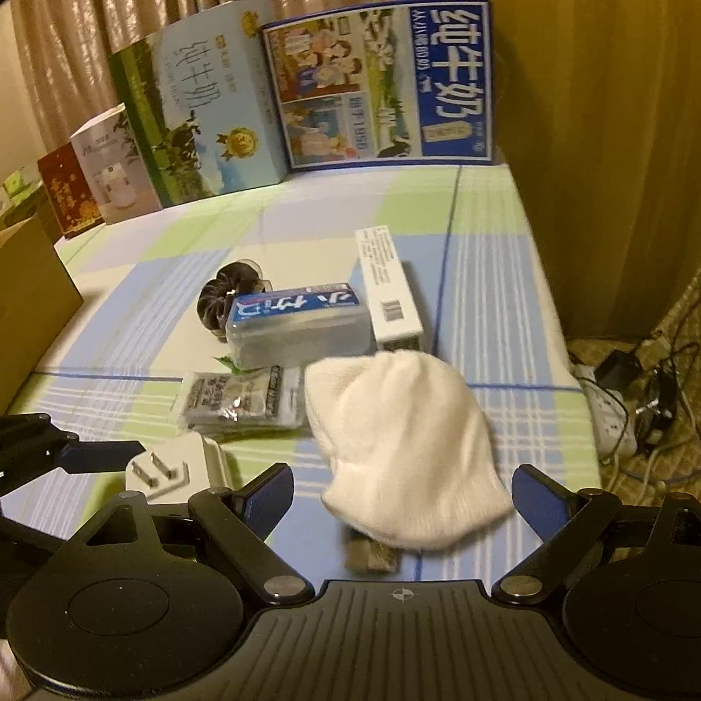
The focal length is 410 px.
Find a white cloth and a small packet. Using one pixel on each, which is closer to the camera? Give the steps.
White cloth: at (398, 424), depth ~ 17.4 cm
Small packet: at (267, 398), depth ~ 22.8 cm
Compare the depths: 17.4 < 22.8
Closer: white cloth
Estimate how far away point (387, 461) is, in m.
0.17
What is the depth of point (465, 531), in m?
0.17
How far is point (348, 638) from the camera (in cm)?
4.7
